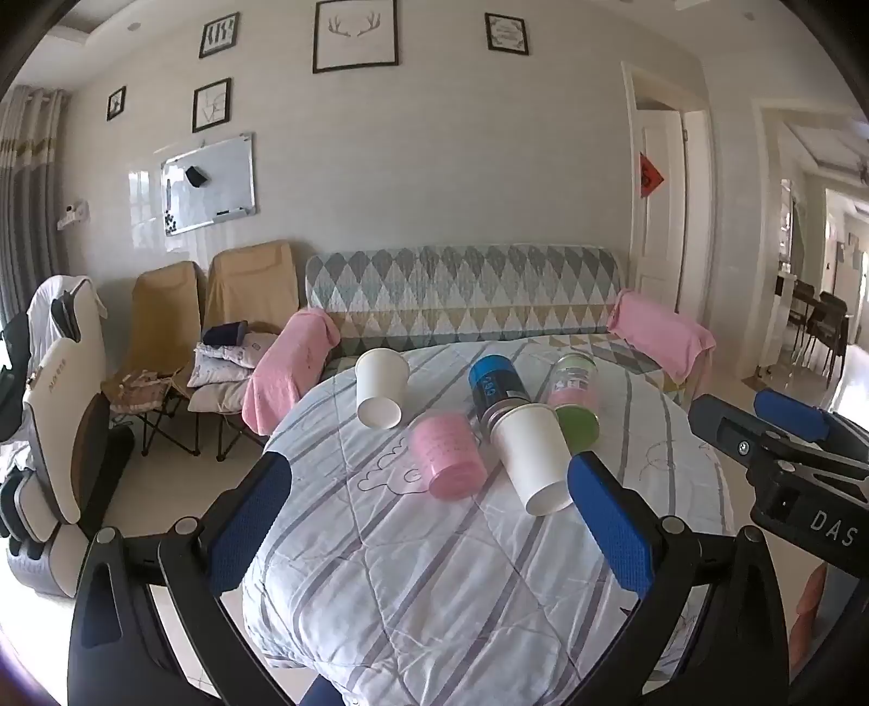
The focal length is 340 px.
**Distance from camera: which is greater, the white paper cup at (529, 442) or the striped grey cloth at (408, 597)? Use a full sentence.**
Comparing how far the white paper cup at (529, 442) and the striped grey cloth at (408, 597) are from the camera, the farther is the white paper cup.

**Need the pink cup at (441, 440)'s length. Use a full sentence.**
End to end, the pink cup at (441, 440) spans about 8.3cm.

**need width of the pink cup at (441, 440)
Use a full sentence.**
The pink cup at (441, 440) measures 5.4cm across.

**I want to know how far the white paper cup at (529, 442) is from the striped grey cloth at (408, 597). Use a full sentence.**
The distance separating the white paper cup at (529, 442) and the striped grey cloth at (408, 597) is roughly 16.2cm.

